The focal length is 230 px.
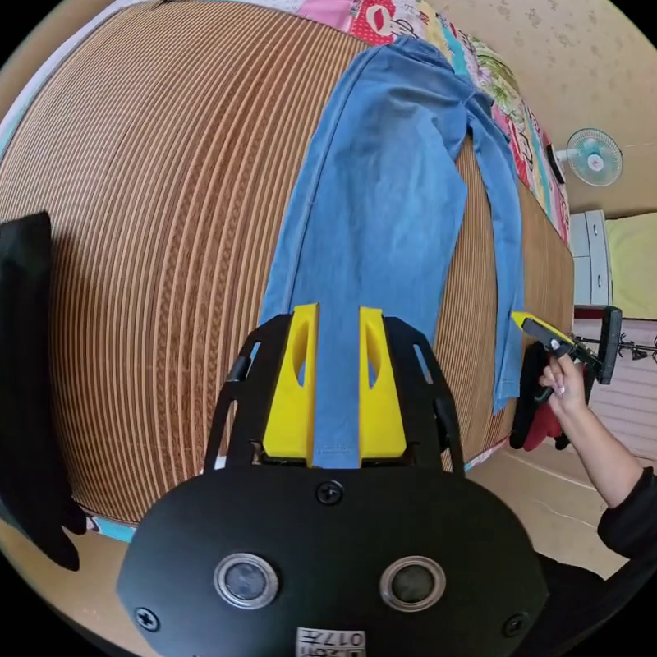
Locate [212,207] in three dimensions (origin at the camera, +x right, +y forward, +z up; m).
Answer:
(-0.098, 0.163, 0.099)

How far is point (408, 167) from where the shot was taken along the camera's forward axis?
0.237 m

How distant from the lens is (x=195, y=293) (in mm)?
168

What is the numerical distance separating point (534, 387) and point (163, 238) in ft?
2.372

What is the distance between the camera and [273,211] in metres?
0.185

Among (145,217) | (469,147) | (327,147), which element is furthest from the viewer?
(469,147)

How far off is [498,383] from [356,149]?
18.78 inches

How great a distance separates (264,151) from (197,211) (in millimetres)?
84

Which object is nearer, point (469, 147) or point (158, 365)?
point (158, 365)

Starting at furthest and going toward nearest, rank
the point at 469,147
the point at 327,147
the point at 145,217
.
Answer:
1. the point at 469,147
2. the point at 327,147
3. the point at 145,217

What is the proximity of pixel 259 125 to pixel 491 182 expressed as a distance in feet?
1.376

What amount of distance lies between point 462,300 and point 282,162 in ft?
0.977

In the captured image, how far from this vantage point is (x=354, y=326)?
23.4cm

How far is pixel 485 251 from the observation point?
32.6cm

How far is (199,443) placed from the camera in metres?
0.180

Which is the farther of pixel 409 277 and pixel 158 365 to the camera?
pixel 409 277

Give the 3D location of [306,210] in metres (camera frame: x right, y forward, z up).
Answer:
(-0.021, 0.196, 0.108)

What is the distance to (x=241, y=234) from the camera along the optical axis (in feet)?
0.582

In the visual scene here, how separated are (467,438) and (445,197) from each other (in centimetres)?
41.6

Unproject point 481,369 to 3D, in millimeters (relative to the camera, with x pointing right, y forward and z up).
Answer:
(269, 351, -77)

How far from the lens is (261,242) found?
185 millimetres

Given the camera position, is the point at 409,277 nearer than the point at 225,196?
No

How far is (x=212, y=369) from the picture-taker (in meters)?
0.181
